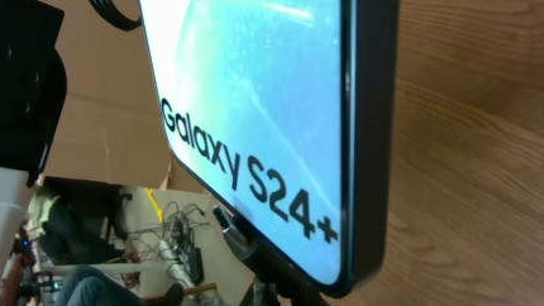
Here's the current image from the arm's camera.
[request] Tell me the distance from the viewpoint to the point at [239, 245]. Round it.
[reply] Close to 9 cm.
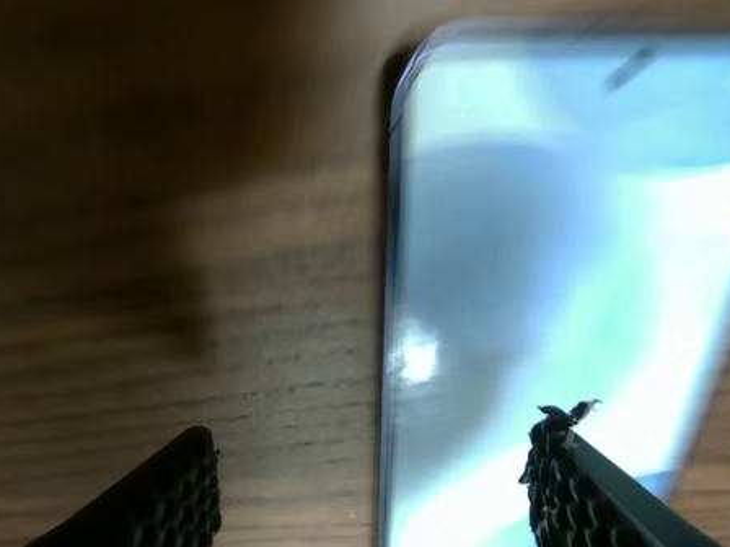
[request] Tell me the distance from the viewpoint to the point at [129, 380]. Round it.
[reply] Close to 11 cm.
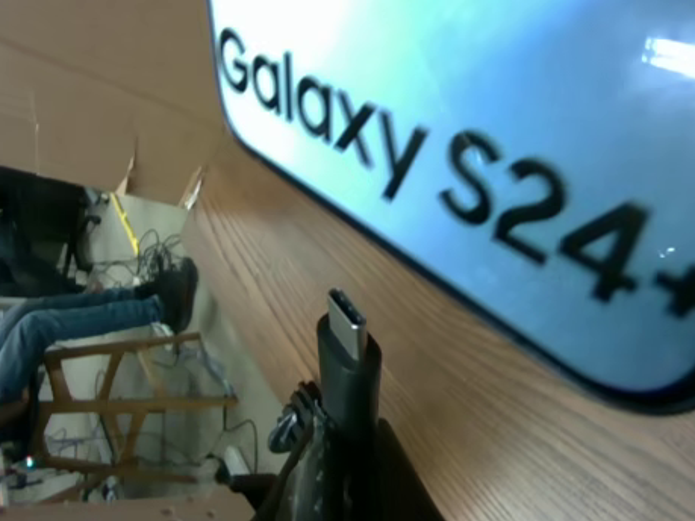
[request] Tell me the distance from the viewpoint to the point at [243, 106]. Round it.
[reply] Close to 7 cm.
